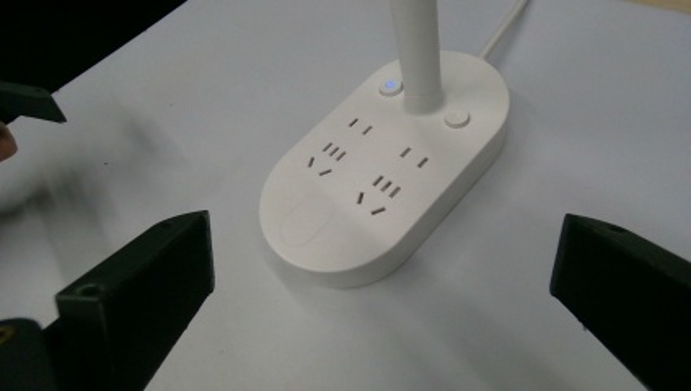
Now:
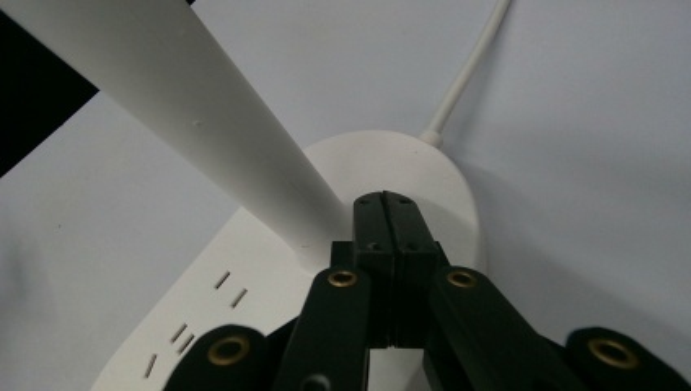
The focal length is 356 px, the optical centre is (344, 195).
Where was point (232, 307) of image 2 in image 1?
[363, 134]
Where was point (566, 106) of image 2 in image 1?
[560, 56]
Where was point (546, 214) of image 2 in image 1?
[541, 110]
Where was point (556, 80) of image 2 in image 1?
[556, 41]
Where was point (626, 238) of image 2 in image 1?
[580, 122]
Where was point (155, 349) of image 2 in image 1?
[313, 154]
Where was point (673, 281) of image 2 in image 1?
[598, 140]
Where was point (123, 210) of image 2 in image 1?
[232, 98]
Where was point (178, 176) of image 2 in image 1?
[279, 77]
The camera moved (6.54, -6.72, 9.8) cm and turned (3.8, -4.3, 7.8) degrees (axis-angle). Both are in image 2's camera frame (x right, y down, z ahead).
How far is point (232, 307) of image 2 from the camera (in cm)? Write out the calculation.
Match in image 1: (363, 134)
Lens distortion: small
Without the rotation = (363, 134) rotated by (-3.8, 4.3, -7.8) degrees = (383, 154)
Disparity in y = 154 − 307 = -153 px
Pixels from centre = 154 − 195 = -41 px
Depth = (focal length × move down − pixels from centre × move ahead) / disparity = (356 × (-6.72) − (-41) × 9.8) / (-153) = (-2392.32 − (-401.8)) / (-153) = -1990.52 / (-153) = 13.0 cm
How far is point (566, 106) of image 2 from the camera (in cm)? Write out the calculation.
Match in image 1: (560, 56)
Lens distortion: small
Without the rotation = (560, 56) rotated by (-3.8, 4.3, -7.8) degrees = (572, 47)
Disparity in y = 47 − 106 = -59 px
Pixels from centre = 47 − 195 = -148 px
Depth = (focal length × move down − pixels from centre × move ahead) / disparity = (356 × (-6.72) − (-148) × 9.8) / (-59) = (-2392.32 − (-1450.4)) / (-59) = -941.92 / (-59) = 16.0 cm
